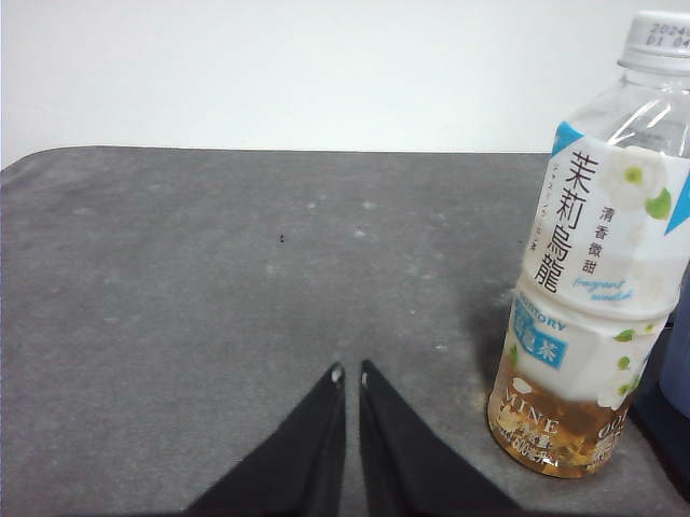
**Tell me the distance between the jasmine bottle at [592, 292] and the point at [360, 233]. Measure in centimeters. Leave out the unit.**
30.5

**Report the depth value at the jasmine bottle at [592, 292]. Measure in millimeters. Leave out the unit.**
199

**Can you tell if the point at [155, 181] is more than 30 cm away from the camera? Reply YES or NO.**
YES

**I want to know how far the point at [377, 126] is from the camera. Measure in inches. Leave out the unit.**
27.8

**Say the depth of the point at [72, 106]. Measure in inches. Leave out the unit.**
26.4

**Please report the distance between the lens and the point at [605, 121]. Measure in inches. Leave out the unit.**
7.4

